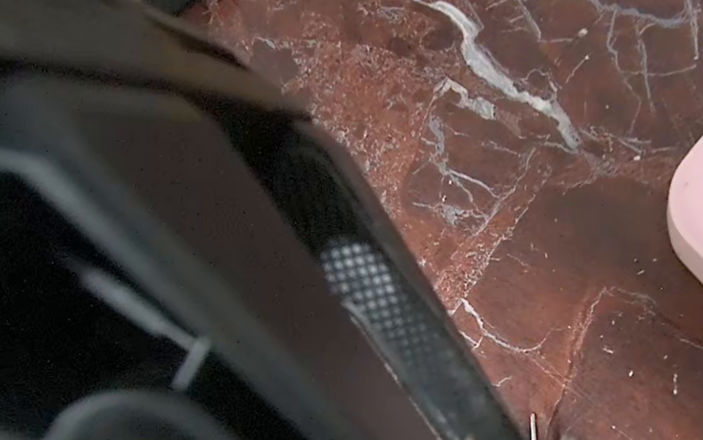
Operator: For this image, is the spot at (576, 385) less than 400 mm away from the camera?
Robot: Yep
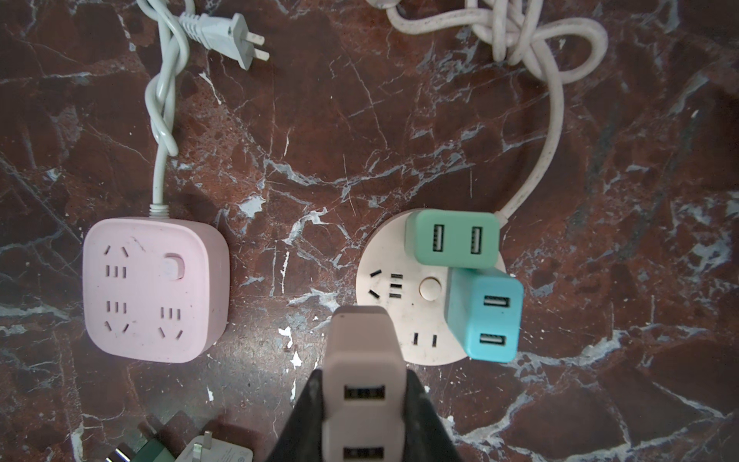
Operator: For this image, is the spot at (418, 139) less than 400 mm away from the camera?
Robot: Yep
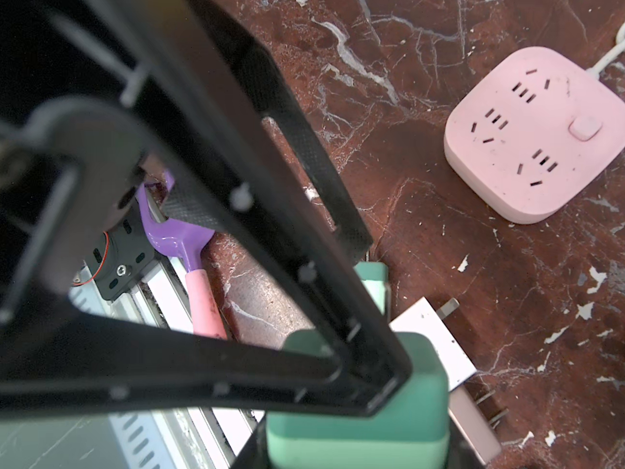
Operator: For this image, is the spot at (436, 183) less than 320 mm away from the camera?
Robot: Yep
